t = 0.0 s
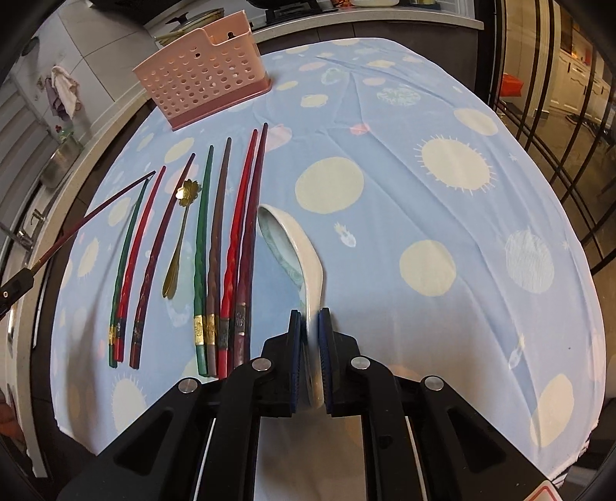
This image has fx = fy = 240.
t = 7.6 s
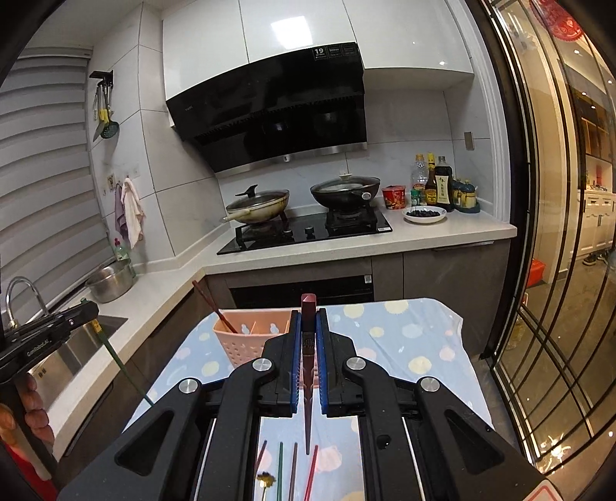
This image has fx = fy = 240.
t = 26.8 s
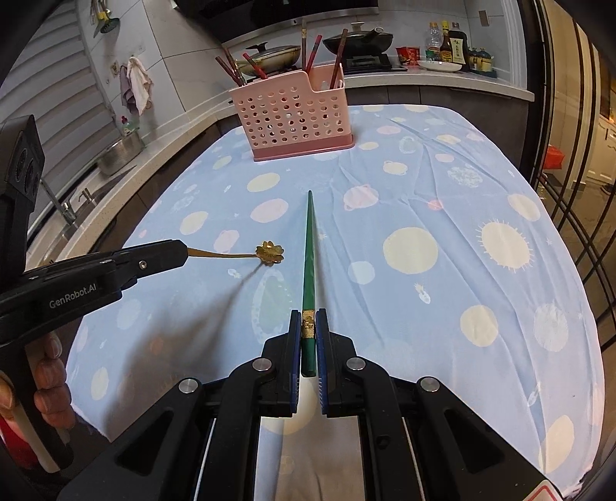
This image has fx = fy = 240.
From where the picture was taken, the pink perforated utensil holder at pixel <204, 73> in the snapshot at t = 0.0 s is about 9.5 inches away.
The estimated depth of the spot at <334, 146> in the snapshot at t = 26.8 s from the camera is 14.5 inches.
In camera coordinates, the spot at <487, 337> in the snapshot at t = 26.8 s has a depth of 5.2 inches.
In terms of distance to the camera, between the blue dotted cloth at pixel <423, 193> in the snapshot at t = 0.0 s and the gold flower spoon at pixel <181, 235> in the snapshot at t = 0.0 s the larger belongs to the gold flower spoon.
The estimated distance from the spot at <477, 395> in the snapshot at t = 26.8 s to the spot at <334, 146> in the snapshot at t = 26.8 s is 15.2 inches.
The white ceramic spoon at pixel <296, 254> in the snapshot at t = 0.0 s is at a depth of 5.4 inches.
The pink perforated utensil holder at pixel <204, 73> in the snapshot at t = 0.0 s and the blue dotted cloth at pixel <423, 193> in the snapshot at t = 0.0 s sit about 13.1 inches from each other.
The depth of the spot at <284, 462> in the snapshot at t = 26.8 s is 4.4 inches.
